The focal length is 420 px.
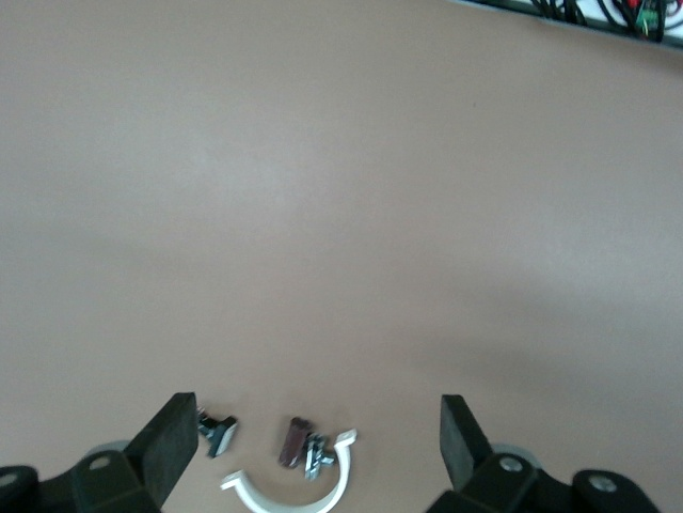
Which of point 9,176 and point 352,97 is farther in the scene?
point 9,176

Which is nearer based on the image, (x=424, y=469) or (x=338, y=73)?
(x=338, y=73)

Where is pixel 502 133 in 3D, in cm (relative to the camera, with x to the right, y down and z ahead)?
(19.8, -16.1, 51.8)

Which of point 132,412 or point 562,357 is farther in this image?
point 132,412

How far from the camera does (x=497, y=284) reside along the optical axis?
0.535 meters

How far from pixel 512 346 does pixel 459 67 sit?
36.3 cm

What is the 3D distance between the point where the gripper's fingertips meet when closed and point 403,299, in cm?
39.2

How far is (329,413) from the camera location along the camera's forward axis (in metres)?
0.567

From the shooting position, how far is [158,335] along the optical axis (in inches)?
22.73

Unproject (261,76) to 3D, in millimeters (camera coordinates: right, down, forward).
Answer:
(-108, -240, 535)

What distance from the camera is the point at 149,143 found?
1.818 feet

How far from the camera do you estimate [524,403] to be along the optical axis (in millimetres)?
545

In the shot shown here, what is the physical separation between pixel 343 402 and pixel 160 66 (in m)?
0.511

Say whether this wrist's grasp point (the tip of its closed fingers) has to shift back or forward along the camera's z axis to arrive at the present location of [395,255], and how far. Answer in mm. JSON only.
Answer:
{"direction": "forward", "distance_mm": 378}

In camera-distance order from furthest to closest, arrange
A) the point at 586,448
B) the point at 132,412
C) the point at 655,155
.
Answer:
the point at 132,412, the point at 586,448, the point at 655,155

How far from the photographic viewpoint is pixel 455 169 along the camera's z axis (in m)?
0.527

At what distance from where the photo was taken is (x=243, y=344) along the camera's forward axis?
569mm

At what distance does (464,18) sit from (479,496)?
562 millimetres

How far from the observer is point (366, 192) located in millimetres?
538

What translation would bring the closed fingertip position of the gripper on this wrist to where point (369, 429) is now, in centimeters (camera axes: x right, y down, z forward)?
(4.4, 16.7, 40.0)

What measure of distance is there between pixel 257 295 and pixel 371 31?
14.63 inches

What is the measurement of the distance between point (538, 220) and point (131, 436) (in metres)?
0.637

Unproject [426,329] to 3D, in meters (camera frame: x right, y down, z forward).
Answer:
(0.108, 0.091, 0.547)

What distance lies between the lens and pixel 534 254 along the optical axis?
528mm

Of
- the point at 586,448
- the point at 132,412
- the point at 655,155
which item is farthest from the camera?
the point at 132,412

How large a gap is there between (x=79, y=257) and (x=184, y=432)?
1.785 feet

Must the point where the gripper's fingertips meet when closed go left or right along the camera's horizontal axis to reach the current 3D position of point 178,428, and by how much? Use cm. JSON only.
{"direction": "left", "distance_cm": 4.4}
